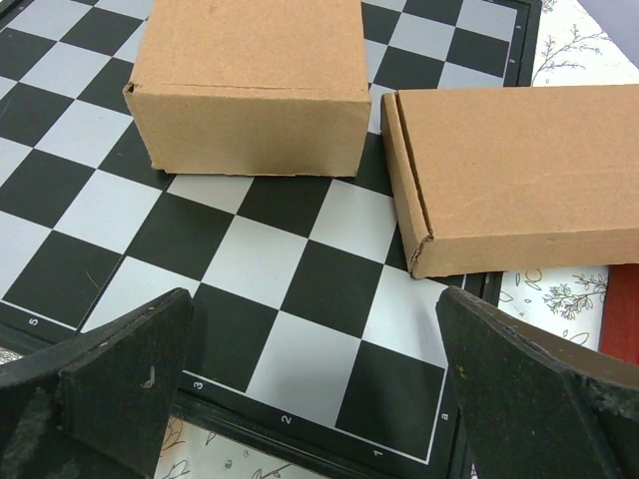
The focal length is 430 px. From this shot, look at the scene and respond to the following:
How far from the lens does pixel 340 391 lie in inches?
6.47

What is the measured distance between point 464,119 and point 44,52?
0.764 ft

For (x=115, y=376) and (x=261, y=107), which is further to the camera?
(x=261, y=107)

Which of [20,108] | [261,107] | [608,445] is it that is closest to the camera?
[608,445]

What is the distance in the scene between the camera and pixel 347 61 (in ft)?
0.572

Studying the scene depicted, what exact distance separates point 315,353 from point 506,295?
0.102m

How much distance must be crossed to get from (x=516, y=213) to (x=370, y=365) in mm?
85

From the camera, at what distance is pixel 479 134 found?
7.64 inches

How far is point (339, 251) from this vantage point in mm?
193

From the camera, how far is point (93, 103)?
0.226 meters

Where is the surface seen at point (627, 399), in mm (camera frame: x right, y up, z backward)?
(42, -22, -59)

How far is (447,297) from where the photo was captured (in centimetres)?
13.9

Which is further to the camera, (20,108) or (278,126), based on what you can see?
(20,108)

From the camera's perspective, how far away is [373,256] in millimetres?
192

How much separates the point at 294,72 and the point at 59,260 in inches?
4.98

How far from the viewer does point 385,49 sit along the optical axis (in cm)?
26.0

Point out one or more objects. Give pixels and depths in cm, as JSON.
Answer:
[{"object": "paper box", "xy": [554, 170], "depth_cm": 18.5}, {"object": "thicker carton", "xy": [249, 90], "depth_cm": 16.4}]

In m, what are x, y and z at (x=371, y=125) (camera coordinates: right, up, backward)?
(0.028, 0.061, -0.230)
